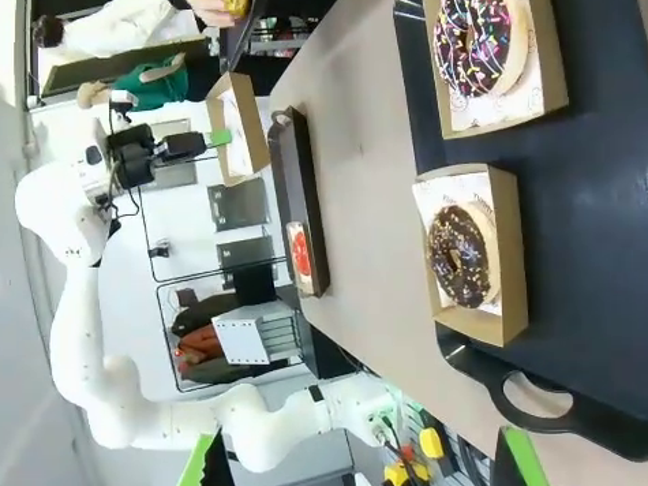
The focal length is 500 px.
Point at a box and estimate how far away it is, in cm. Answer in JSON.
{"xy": [538, 94], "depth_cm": 29.0}
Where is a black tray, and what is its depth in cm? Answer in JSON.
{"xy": [587, 163], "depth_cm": 29.8}
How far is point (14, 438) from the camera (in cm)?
257.8
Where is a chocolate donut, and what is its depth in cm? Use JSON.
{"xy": [463, 249], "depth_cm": 41.8}
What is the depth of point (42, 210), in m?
0.630
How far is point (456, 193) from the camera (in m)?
0.414
